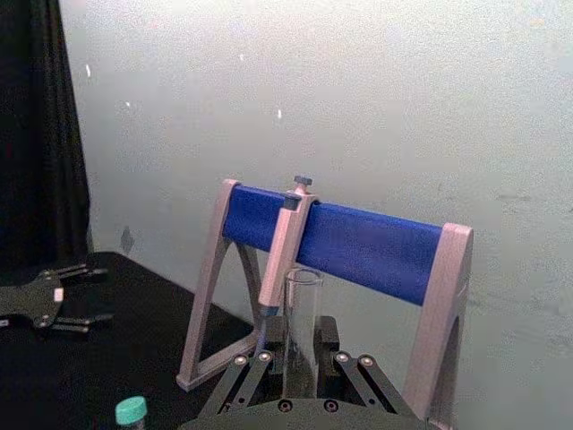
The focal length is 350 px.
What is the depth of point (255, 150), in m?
0.560
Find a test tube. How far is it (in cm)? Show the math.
Pixel: (303, 282)
Opposite edges: (283, 332), (316, 333)
Size in pixels = √((316 - 283)² + (333 - 332)²) = 33 px
True size ≈ 1.4 cm
Depth = focal length × true size / size in pixels = 350 × 1.4 / 33 = 14.8 cm
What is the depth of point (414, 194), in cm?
41.2
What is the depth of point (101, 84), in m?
0.829
